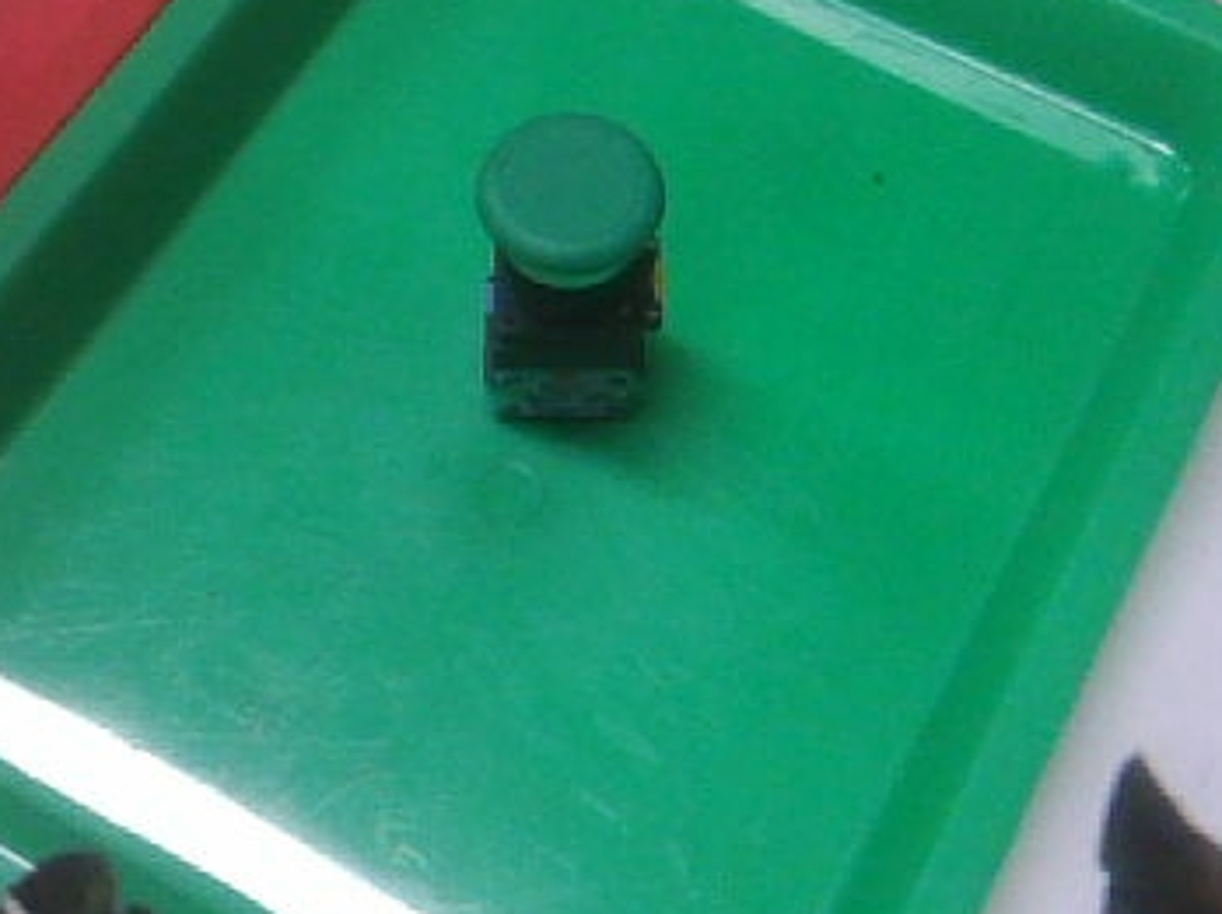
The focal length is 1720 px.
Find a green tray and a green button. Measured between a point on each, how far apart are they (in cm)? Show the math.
Green tray: at (565, 779), depth: about 36.5 cm
Green button: at (572, 183), depth: about 34.0 cm
Gap across the image: about 12.1 cm
Depth gap = 36.5 - 34.0 = 2.5 cm
Straight-line distance = sqrt(gap across the image^2 + depth gap^2) = sqrt(12.1^2 + 2.5^2) = 12.4 cm
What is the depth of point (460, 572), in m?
0.38
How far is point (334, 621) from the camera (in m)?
0.38
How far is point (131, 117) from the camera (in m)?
0.41
